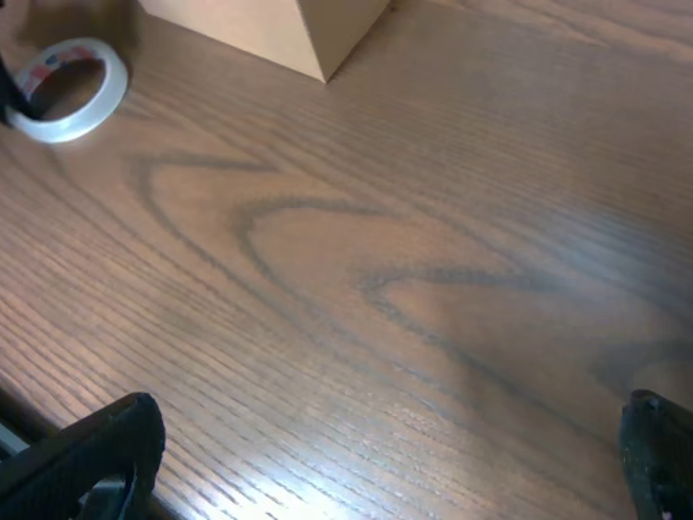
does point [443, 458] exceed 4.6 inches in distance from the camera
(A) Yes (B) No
(A) Yes
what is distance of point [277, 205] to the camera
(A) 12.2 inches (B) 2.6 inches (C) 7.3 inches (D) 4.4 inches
(A) 12.2 inches
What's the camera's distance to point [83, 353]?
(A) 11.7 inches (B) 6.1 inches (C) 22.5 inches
(A) 11.7 inches
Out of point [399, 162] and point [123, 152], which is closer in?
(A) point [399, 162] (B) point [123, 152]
(A) point [399, 162]
